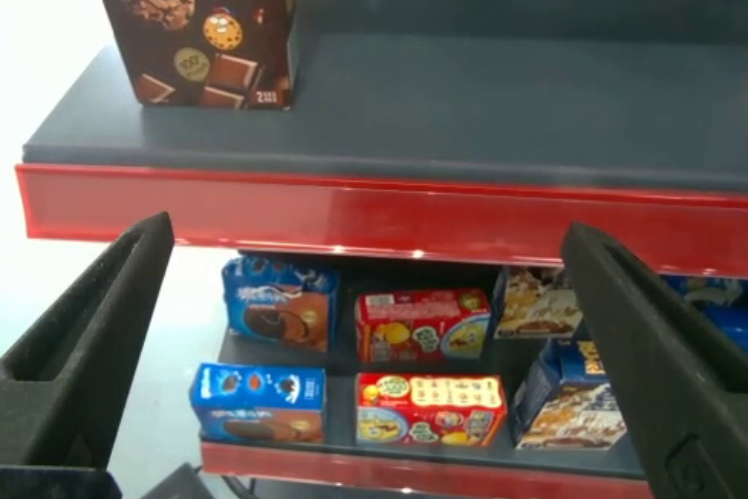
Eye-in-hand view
[request] Along the camera's depth axis, is the red box at pixel column 421, row 409 closer or farther than the brown cardboard box at pixel column 199, row 29?
1: farther
2: closer
[reply] 1
[request] Toward which side of the frame must the red box at pixel column 421, row 409 be moved to get to the brown cardboard box at pixel column 199, row 29? Pick left or right.
1: right
2: left
[reply] 2
[request] In the displayed image, does the brown cardboard box at pixel column 199, row 29 lie down or up relative to the red box at pixel column 421, row 409?
1: down
2: up
[reply] 2
